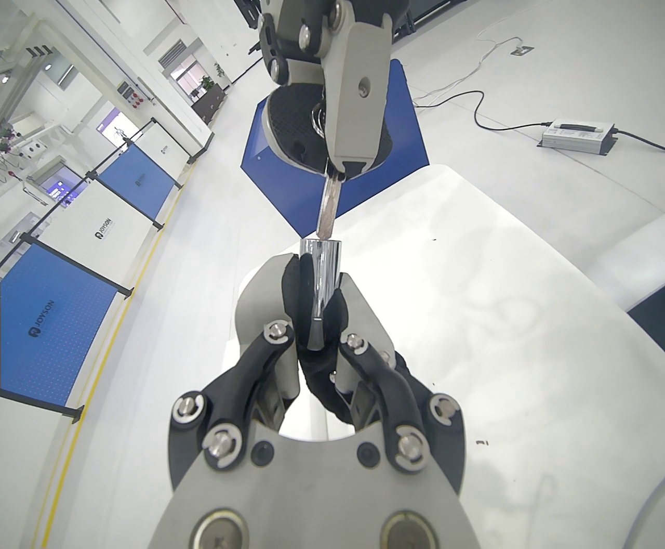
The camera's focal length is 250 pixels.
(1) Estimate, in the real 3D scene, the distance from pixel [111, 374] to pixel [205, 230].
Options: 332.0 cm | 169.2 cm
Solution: 169.2 cm
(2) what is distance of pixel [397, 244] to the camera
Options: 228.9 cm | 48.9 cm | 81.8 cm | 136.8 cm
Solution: 48.9 cm
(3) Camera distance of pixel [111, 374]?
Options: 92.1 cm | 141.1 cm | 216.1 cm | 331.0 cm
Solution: 216.1 cm
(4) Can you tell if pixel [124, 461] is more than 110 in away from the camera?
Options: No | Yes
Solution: No
